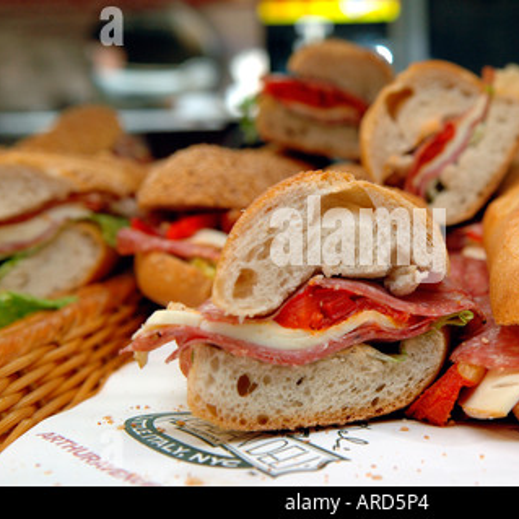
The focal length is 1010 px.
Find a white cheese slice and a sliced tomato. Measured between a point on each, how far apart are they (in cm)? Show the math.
White cheese slice: at (266, 329), depth ≈ 32.5 cm
Sliced tomato: at (329, 309), depth ≈ 33.1 cm
Gap across the image ≈ 2.1 cm
Depth gap = 33.1 - 32.5 = 0.6 cm
Distance = √(gap across the image² + depth gap²) = √(2.1² + 0.6²) = 2.2 cm
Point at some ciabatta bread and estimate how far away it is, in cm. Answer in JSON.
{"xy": [311, 386], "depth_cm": 33.2}
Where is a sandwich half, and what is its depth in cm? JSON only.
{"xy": [313, 311], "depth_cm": 33.0}
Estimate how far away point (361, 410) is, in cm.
33.8
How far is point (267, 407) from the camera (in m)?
0.328
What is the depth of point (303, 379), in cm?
33.1
